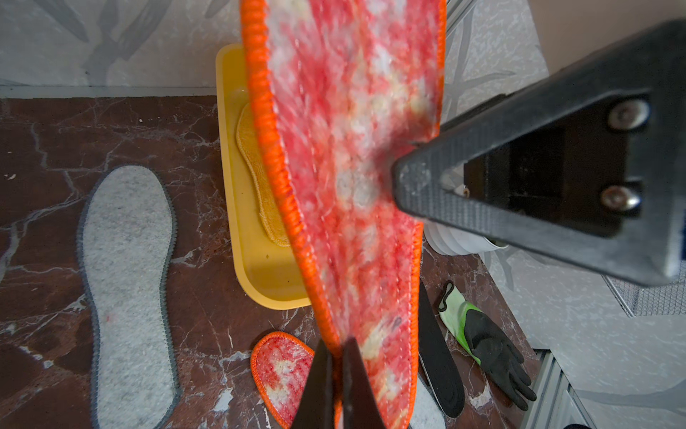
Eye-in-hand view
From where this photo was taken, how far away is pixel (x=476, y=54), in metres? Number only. 0.523
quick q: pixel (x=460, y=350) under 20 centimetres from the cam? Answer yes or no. no
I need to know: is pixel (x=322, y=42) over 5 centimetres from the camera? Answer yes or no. yes
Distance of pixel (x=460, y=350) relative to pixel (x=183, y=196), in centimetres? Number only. 50.2
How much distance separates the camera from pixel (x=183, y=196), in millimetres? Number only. 304
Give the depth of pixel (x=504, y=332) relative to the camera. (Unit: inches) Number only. 20.2
